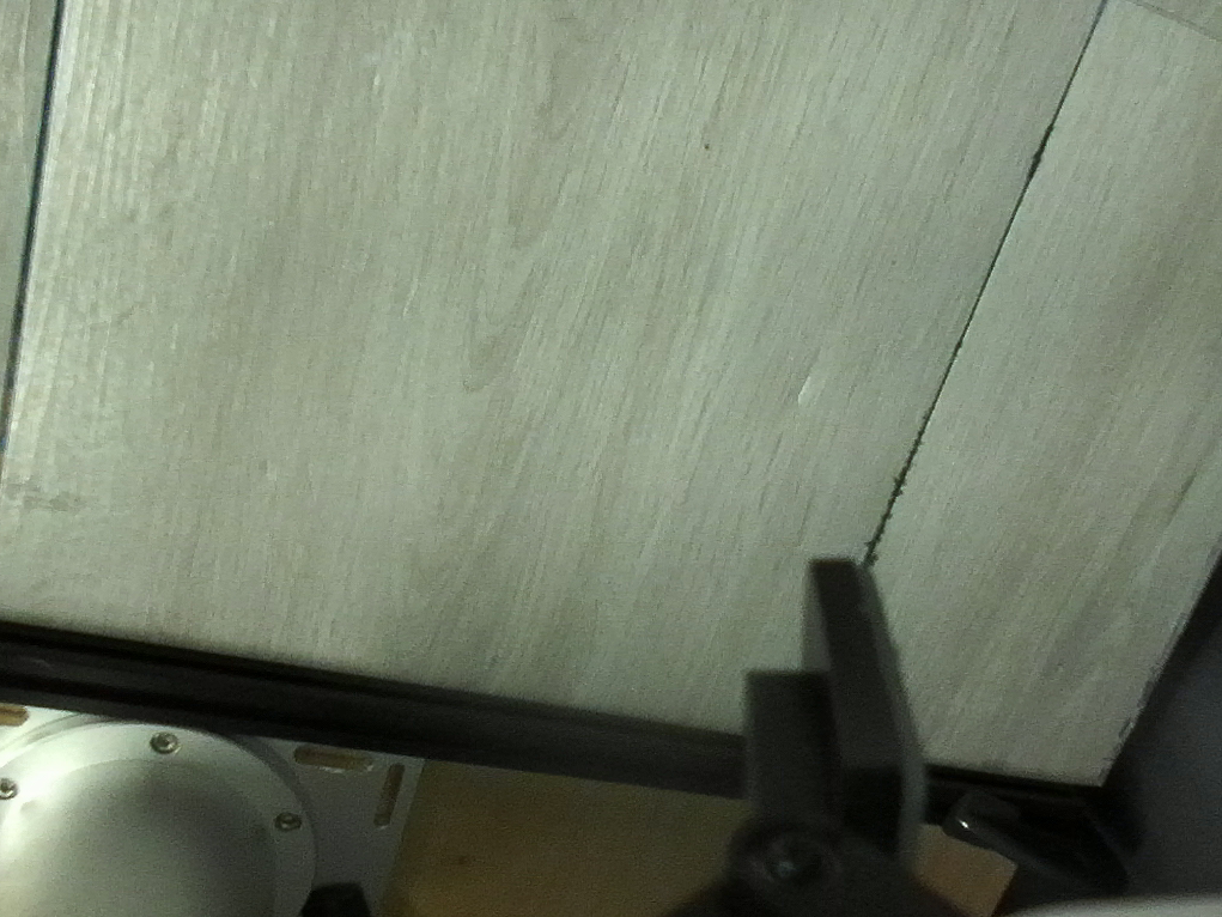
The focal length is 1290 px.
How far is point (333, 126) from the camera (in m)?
0.383
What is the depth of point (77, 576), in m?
0.427
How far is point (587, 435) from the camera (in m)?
0.449
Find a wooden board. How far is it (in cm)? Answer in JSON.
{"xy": [515, 247], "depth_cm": 41.3}
